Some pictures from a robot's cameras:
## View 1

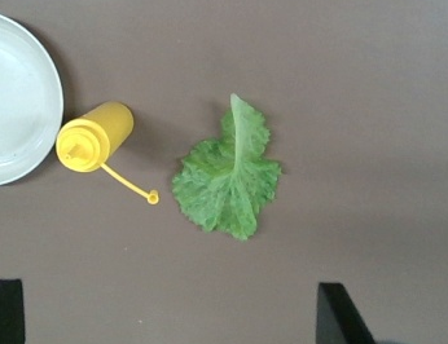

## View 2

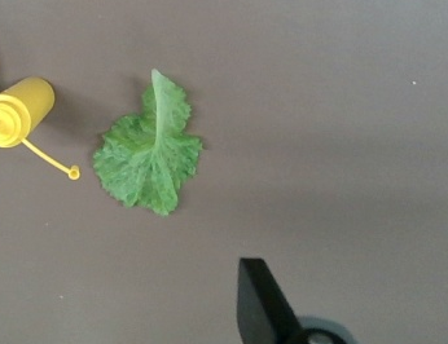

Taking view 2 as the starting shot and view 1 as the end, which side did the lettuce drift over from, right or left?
left

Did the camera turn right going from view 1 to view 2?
yes

